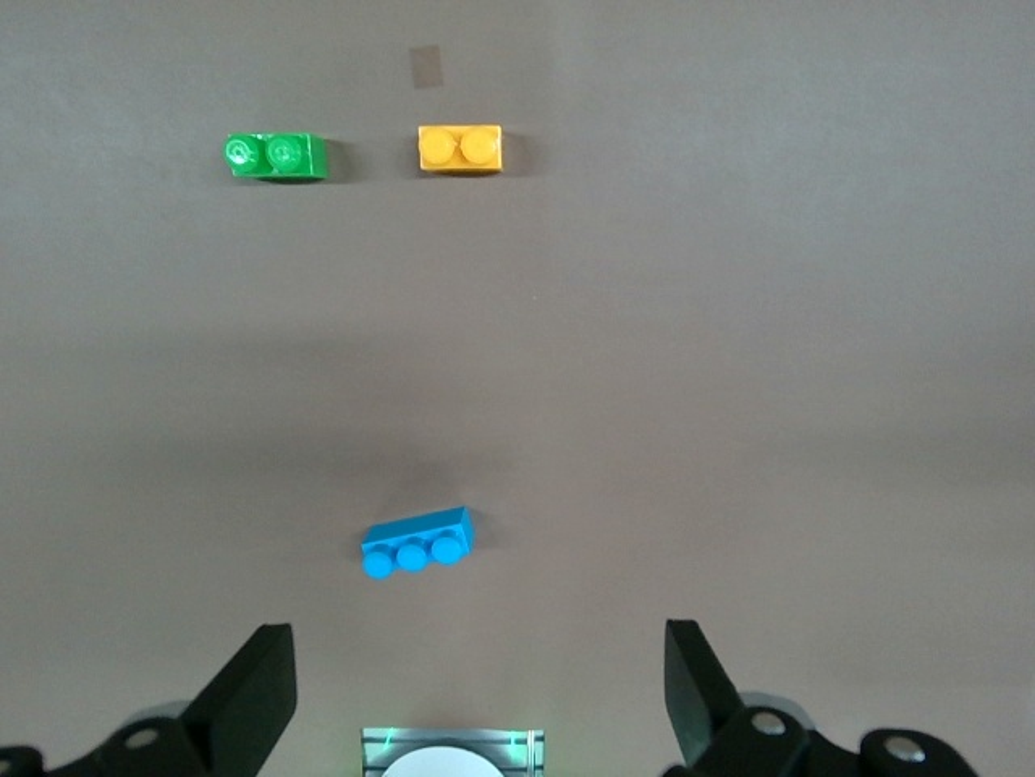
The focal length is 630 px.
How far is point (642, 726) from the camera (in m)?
0.680
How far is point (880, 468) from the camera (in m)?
0.587
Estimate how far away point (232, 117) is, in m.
0.505
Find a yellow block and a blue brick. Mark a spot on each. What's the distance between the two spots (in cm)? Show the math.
Yellow block: at (460, 149), depth ≈ 47.5 cm
Blue brick: at (416, 543), depth ≈ 57.2 cm
Difference in the image plane ≈ 32.5 cm
Depth difference = 57.2 − 47.5 = 9.7 cm
Distance = √(difference in the image plane² + depth difference²) = √(32.5² + 9.7²) = 33.9 cm
